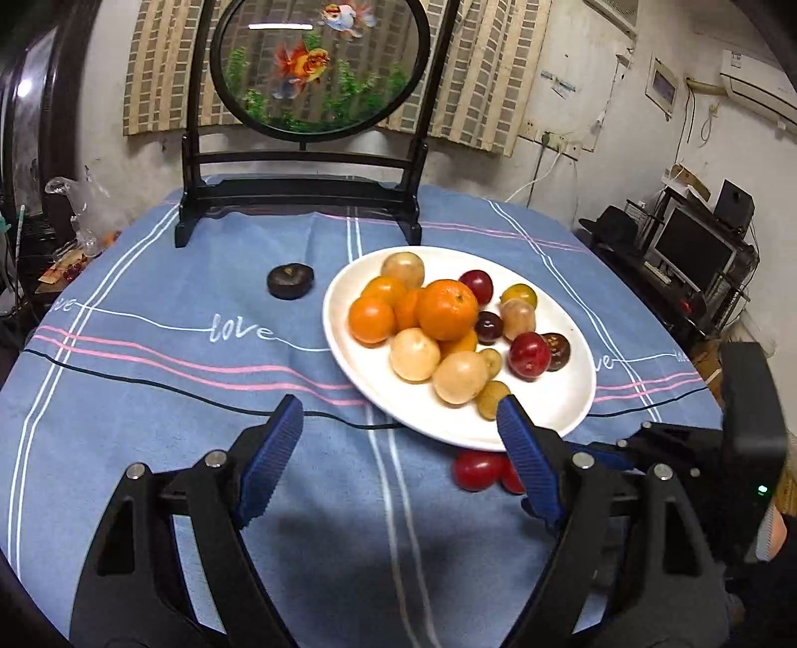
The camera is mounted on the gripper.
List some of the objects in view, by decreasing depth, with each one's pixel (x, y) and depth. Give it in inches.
beige round fruit: [407, 267]; 11.4 in
black round object: [292, 281]; 11.1 in
beige round fruit: [518, 316]; 10.4 in
orange fruit: [391, 289]; 10.4 in
black round object: [559, 346]; 10.3 in
orange fruit: [405, 309]; 9.4 in
orange fruit: [468, 342]; 9.3 in
orange fruit: [371, 320]; 9.2 in
beige round fruit: [493, 359]; 9.1 in
beige round fruit: [414, 356]; 8.5 in
beige round fruit: [487, 400]; 8.1 in
orange fruit: [447, 309]; 8.0 in
beige round fruit: [461, 376]; 7.9 in
dark red cherry tomato: [473, 471]; 6.6 in
dark red cherry tomato: [510, 480]; 6.6 in

